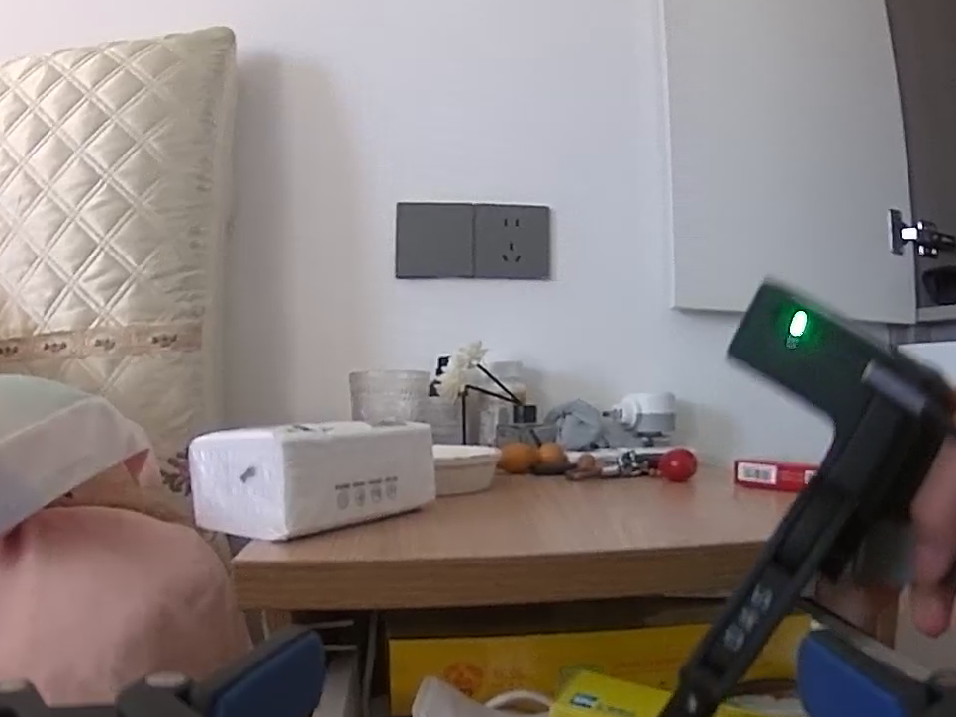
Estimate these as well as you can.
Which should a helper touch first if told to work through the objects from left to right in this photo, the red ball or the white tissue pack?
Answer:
The white tissue pack
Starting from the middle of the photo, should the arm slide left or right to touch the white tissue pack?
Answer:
Left
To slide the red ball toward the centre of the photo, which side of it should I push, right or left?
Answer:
Right
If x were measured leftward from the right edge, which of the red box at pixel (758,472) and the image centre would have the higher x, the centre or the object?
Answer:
The centre
